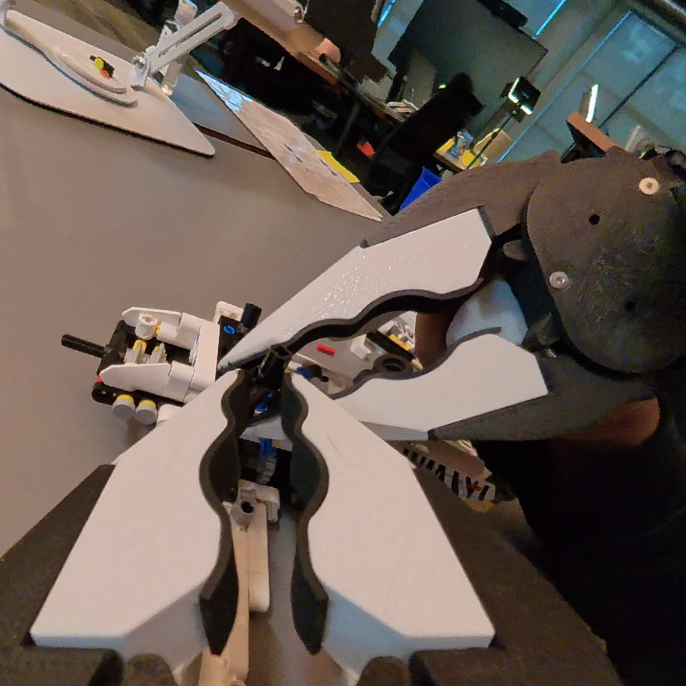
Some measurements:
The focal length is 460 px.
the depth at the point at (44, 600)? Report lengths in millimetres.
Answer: About 57 mm.
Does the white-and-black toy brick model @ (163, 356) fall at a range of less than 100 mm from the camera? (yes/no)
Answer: no
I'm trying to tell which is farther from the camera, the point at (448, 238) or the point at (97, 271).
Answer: The farther one is the point at (97, 271).
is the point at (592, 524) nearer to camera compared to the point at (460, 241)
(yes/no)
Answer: no
